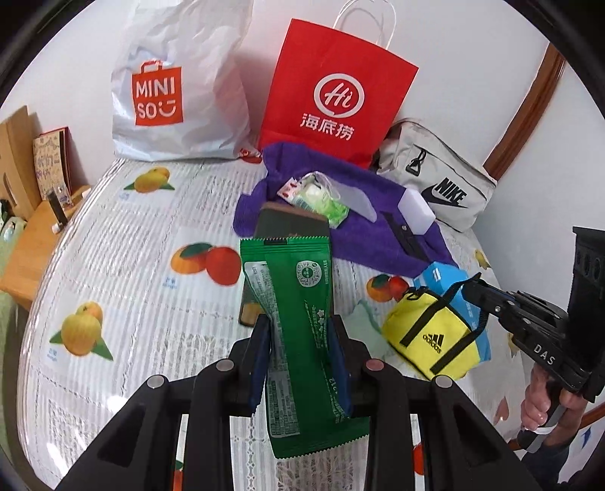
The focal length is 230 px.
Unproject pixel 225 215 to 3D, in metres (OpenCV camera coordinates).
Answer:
(-0.098, -0.063, 0.298)

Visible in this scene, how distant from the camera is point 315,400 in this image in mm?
99

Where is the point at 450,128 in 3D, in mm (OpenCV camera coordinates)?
(425, -374, 466)

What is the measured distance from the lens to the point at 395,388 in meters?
0.065

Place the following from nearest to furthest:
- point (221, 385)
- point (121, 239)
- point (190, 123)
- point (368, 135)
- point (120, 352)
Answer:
1. point (221, 385)
2. point (120, 352)
3. point (121, 239)
4. point (190, 123)
5. point (368, 135)

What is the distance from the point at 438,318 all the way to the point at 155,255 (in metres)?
0.314

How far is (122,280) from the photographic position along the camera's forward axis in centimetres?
20.4

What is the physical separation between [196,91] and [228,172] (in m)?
0.152

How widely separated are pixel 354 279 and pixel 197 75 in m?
0.344

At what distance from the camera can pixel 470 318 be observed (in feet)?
0.804

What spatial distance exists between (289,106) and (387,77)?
7.10 inches

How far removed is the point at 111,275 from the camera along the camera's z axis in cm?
20.1

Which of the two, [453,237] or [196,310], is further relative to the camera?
[453,237]

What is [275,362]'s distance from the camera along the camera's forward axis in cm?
10.7

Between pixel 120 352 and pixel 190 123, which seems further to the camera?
pixel 190 123

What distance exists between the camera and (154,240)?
0.800ft

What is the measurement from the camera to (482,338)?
9.19 inches

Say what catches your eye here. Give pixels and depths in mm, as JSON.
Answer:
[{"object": "fruit-printed bench", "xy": [125, 264], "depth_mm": 214}, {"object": "long green foil snack sachet", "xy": [299, 302], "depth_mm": 121}, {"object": "small yellow fabric duffel pouch", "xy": [431, 336], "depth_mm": 202}]
